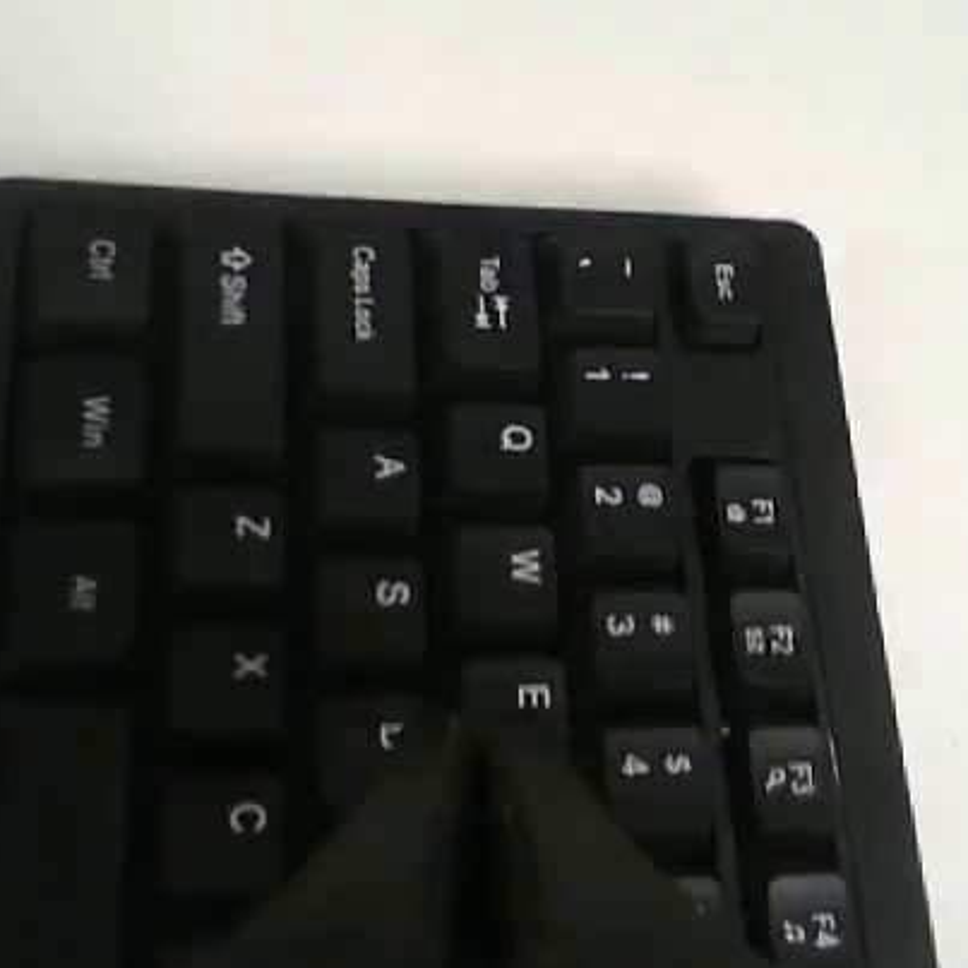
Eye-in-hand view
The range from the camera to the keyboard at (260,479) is sixteen centimetres.
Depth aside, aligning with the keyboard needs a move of three centimetres to the left and two centimetres up.
